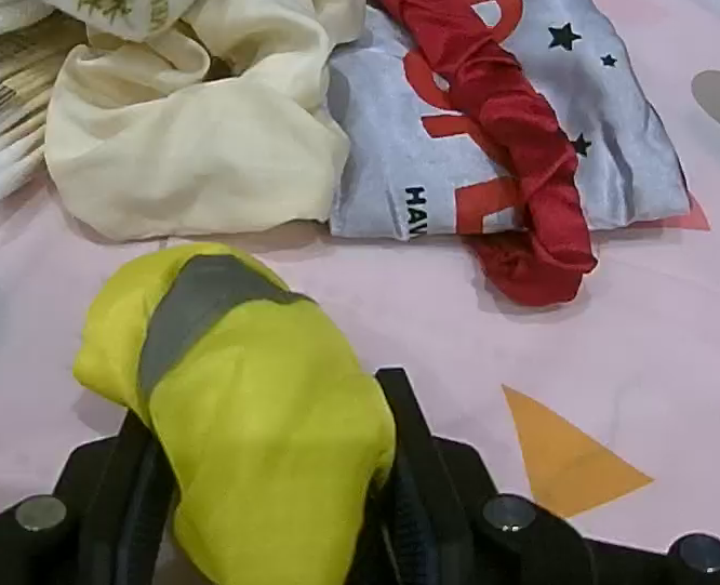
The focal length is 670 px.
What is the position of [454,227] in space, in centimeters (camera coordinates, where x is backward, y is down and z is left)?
(-14.8, -1.4, -2.1)

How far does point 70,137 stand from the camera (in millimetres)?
141

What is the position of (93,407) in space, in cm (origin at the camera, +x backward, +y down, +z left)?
(-12.4, 2.4, 5.2)

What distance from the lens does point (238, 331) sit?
92 mm

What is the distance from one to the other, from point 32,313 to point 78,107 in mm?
49

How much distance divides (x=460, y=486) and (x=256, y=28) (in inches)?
4.28

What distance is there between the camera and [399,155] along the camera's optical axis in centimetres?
14.9

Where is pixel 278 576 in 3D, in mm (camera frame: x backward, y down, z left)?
(-73, 34, 9)

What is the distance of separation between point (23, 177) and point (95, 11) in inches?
1.72

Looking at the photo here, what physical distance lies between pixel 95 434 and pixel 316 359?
0.188ft

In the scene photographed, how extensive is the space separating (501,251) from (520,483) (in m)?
0.05

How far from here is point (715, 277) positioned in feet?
0.52

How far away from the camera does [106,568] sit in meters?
0.07

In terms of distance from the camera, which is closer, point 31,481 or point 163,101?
point 31,481

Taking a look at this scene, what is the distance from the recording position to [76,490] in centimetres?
8.3

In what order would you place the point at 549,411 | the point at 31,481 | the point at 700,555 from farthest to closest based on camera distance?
1. the point at 549,411
2. the point at 31,481
3. the point at 700,555

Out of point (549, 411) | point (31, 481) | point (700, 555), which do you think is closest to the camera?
point (700, 555)

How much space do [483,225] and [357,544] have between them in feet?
0.28

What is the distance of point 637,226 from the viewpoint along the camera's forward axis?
0.17 metres

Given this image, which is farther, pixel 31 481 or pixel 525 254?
pixel 525 254

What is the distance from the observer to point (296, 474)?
0.08 m

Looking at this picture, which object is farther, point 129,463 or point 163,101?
point 163,101

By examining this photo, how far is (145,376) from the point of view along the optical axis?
0.09 metres
